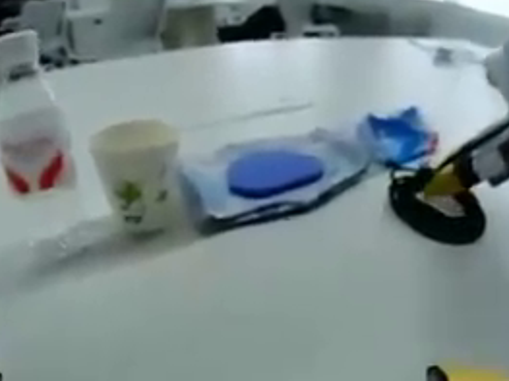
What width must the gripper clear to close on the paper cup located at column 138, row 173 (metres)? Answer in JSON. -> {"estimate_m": 0.060}
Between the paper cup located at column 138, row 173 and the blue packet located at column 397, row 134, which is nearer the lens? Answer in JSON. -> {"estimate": "paper cup"}
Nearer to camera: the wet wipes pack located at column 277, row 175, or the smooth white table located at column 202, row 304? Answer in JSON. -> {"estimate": "smooth white table"}
